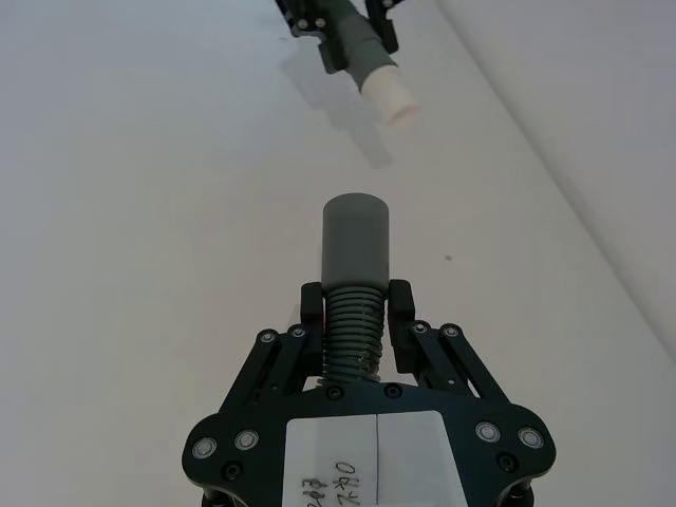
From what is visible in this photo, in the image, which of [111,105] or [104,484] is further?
[111,105]

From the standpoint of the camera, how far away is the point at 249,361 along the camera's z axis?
140 mm

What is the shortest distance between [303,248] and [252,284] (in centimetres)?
4.1

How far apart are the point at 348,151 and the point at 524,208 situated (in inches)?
5.81

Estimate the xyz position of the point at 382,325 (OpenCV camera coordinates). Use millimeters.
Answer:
(16, 28, 160)

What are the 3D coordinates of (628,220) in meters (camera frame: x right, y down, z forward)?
(0.244, -0.028, 0.346)

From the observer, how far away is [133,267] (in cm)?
24.9

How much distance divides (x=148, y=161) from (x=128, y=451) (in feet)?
0.60

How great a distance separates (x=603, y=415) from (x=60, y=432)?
31.2cm

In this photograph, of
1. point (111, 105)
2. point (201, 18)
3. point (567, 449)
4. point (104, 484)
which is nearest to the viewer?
point (104, 484)

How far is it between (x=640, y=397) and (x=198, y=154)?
0.34 metres

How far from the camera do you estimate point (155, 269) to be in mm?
251

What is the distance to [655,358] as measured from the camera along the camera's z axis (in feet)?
0.95

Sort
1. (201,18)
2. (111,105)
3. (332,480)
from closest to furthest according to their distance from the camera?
1. (332,480)
2. (111,105)
3. (201,18)

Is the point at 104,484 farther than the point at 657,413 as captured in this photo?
No

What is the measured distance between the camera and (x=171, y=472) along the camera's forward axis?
0.671 ft

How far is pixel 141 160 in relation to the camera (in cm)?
28.4

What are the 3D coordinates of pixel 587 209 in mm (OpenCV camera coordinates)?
(208, -37, 347)

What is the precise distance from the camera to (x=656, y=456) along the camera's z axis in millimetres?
255

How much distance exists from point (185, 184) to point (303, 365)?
185 millimetres

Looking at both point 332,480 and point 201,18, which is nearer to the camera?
point 332,480

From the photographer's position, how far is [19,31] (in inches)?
12.38

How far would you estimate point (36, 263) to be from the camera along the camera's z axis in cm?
23.9
